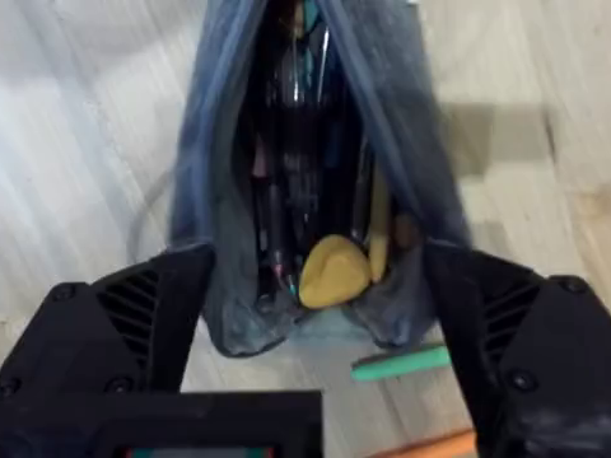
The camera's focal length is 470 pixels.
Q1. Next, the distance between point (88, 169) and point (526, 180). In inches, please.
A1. 9.8 in

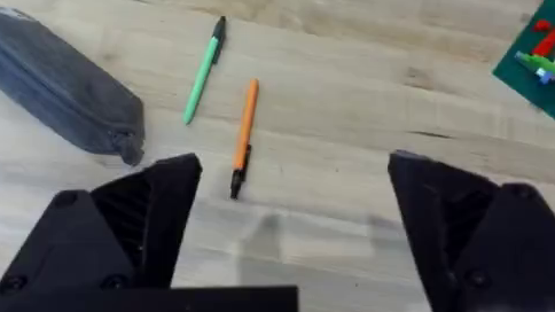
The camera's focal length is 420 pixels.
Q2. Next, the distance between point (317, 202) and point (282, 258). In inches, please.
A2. 2.9 in

